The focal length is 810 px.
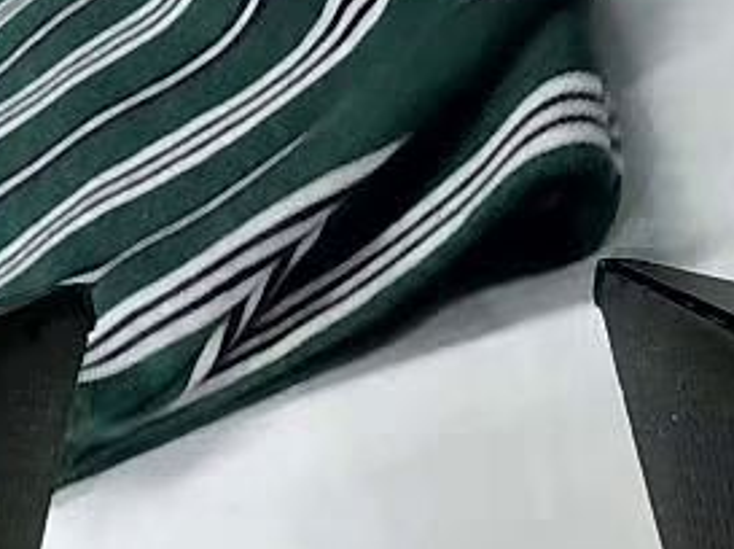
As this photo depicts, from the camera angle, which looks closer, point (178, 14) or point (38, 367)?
point (38, 367)

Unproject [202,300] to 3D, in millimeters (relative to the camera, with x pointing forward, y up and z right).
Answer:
(145, -5, -30)

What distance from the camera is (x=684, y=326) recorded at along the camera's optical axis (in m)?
0.082

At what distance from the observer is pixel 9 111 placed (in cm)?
19.9

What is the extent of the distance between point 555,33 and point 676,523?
2.80 inches

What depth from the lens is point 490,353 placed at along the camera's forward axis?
0.132 meters

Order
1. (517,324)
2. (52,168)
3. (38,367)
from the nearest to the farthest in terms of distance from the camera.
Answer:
(38,367) < (517,324) < (52,168)

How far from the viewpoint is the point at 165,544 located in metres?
0.160

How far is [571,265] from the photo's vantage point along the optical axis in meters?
0.127

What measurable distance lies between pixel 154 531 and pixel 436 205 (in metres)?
0.089

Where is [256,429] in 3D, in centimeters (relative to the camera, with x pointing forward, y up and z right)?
(15.4, -2.9, -2.1)

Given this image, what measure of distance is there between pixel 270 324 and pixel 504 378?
0.137ft

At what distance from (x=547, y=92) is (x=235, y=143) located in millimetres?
59

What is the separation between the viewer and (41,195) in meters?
0.182

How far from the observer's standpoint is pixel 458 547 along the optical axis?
128 millimetres

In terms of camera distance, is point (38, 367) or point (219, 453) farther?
point (219, 453)

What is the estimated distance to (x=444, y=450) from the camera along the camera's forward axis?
132mm

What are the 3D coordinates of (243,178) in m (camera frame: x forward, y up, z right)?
(0.146, 0.017, -0.023)

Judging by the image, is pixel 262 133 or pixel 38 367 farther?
pixel 262 133

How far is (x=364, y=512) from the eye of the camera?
0.453 feet

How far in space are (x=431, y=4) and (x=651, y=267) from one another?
6.1 cm

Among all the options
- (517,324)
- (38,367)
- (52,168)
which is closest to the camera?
(38,367)
